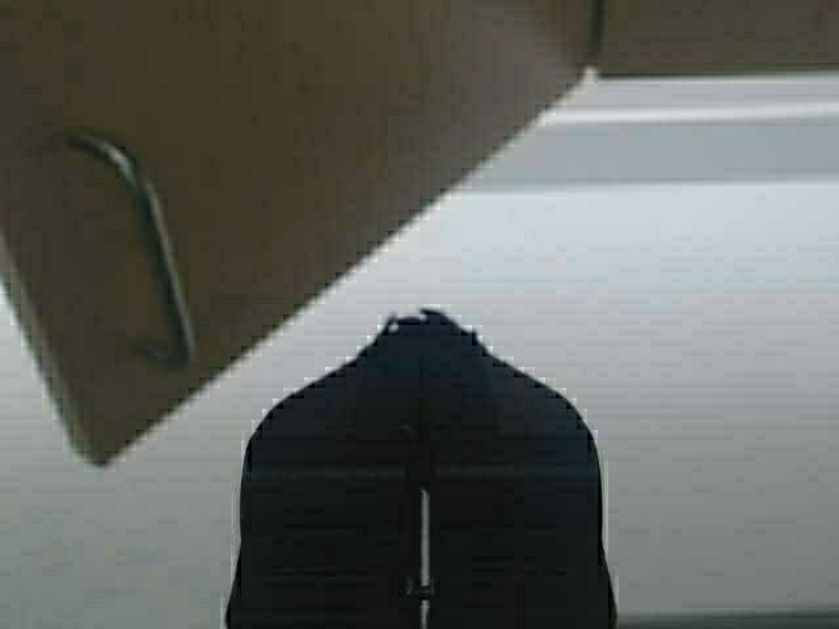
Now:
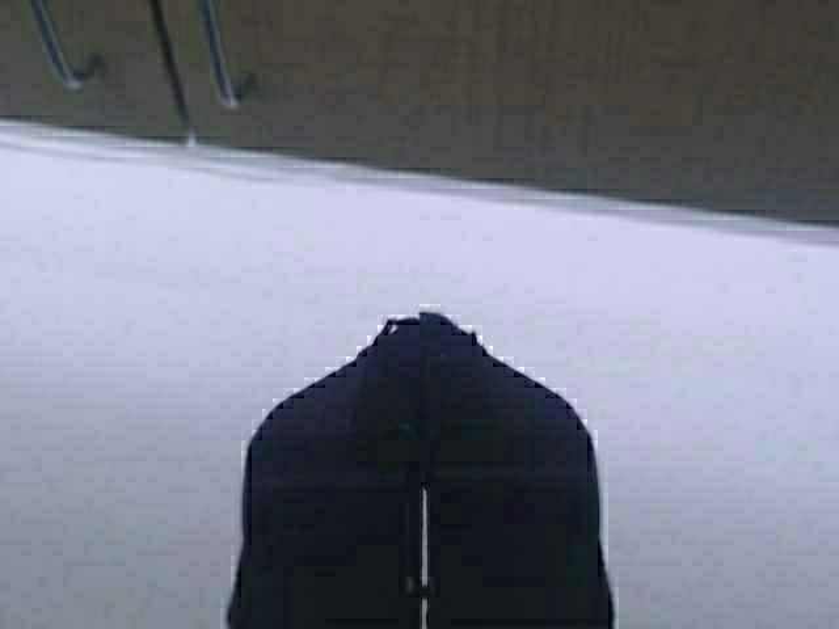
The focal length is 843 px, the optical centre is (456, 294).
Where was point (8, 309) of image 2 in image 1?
out of view
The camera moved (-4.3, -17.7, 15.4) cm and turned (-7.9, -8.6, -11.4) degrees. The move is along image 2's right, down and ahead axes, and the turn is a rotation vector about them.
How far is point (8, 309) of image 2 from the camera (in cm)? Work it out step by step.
Match in image 1: out of view, so can't triangulate
Estimated depth ≈ 70.2 cm
